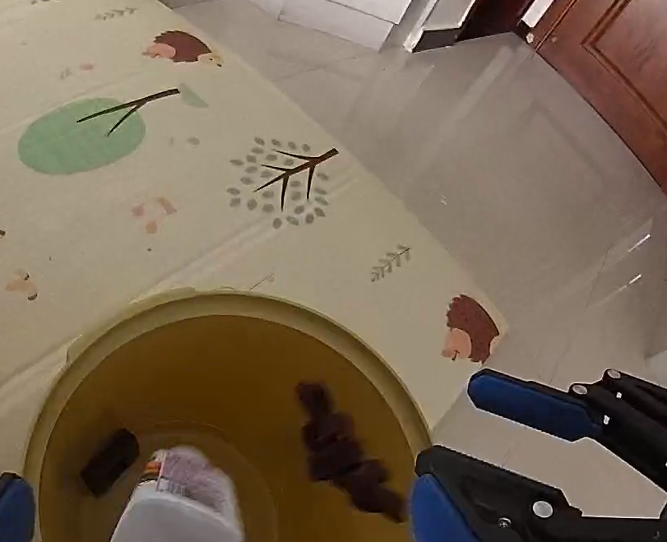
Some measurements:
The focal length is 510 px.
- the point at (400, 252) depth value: 84.1 centimeters.
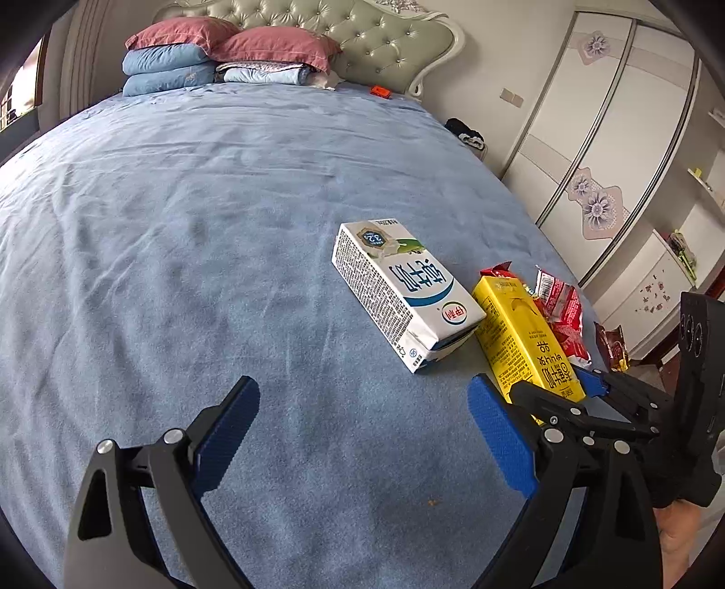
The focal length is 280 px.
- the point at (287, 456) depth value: 12.0 centimeters.
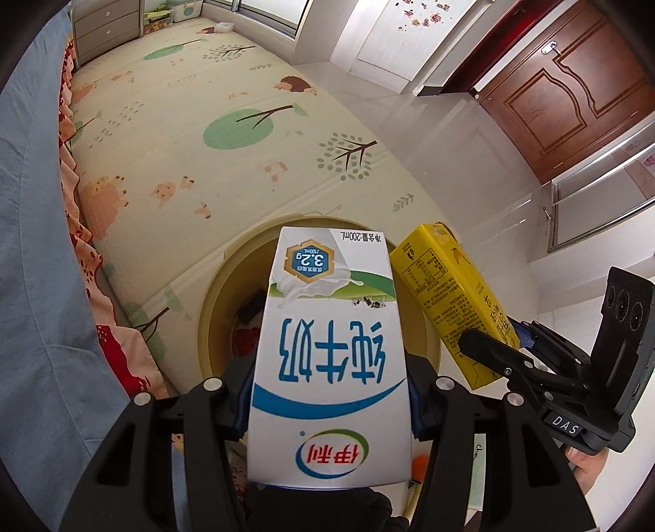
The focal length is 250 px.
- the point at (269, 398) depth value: 6.8 centimeters.
